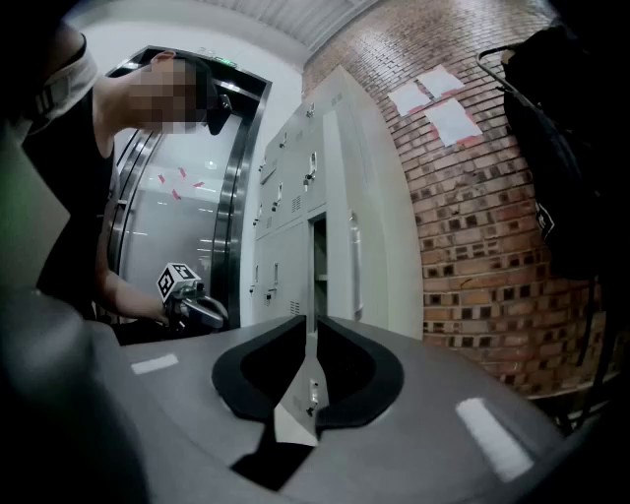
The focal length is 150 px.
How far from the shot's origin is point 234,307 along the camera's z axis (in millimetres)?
965

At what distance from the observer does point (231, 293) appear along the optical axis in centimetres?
98.3

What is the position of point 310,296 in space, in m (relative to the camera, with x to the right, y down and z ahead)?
(-0.015, 0.165, 0.493)

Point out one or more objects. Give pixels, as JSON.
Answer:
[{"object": "door", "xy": [340, 265]}]

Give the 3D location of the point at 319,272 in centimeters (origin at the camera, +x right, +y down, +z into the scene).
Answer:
(1.5, 8.0, 49.9)

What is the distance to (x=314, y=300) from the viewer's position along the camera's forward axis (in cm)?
48.1

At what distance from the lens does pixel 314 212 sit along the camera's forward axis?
0.538 m

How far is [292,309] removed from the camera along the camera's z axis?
22.21 inches

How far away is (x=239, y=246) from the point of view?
3.512ft

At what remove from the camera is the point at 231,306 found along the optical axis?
96.3 centimetres

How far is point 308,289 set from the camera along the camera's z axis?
1.657ft
